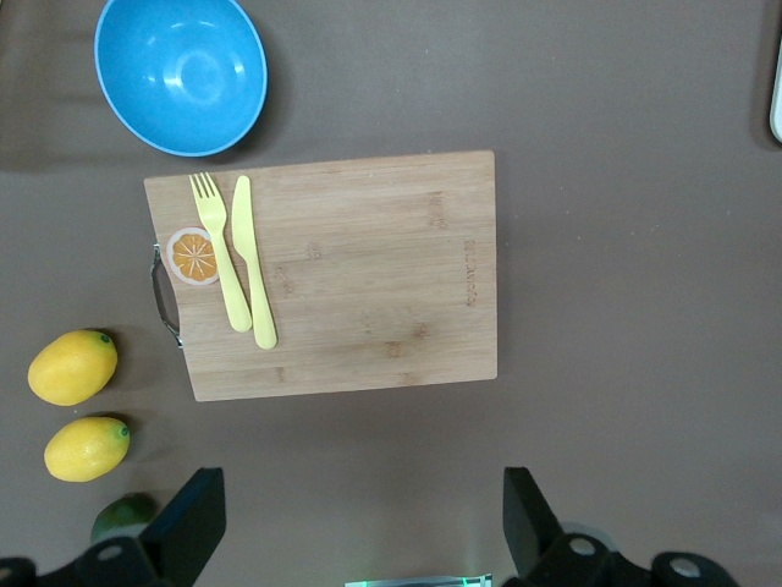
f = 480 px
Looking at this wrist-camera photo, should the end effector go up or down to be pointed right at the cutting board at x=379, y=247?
up
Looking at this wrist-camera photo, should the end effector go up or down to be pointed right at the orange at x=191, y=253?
up
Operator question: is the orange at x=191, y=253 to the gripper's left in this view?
yes
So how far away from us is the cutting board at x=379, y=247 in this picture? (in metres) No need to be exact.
approximately 0.46 m
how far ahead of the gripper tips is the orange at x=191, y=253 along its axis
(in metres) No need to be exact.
approximately 0.30 m
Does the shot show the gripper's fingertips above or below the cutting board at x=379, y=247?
below
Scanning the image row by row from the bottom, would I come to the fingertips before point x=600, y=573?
no
